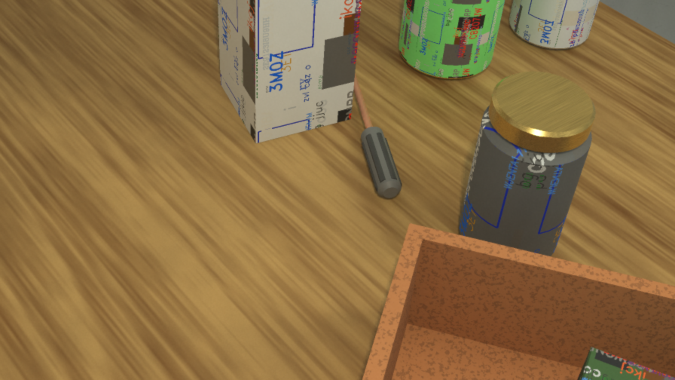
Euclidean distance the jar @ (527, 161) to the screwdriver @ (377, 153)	13.6 cm.
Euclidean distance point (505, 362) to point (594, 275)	7.9 cm.
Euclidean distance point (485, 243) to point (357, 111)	21.6 cm.
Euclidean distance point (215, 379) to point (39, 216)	16.8 cm.
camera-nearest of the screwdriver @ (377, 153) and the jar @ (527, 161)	The jar.
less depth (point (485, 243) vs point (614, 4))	Point (485, 243).
